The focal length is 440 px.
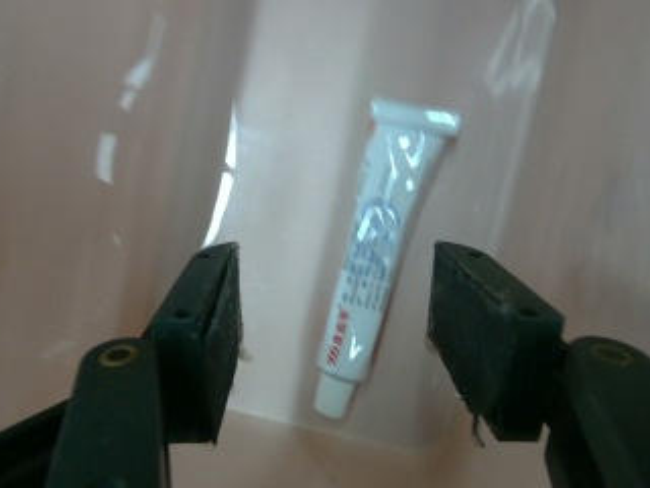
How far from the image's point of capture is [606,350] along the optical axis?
0.218ft

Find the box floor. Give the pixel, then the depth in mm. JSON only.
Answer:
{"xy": [579, 204], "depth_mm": 188}

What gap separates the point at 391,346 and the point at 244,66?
13.6cm

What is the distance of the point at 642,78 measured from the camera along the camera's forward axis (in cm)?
18.3

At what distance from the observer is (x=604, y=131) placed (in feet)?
0.608

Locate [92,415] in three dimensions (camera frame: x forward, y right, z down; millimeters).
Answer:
(52, -29, 21)

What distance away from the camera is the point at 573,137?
0.610ft

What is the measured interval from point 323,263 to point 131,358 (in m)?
0.132

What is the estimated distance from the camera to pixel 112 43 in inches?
7.39

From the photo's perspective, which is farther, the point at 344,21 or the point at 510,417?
the point at 344,21

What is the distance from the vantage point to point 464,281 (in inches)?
3.44

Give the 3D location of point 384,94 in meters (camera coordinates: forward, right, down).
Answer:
(0.186, 0.025, -0.063)

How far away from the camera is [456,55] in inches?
7.26

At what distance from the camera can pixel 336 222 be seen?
7.50 inches

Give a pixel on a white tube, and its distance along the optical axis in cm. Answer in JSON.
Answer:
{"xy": [382, 238], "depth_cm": 18.7}

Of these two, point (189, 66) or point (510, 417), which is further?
point (189, 66)

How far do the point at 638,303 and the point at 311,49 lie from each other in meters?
0.174

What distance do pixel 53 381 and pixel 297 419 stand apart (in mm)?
116
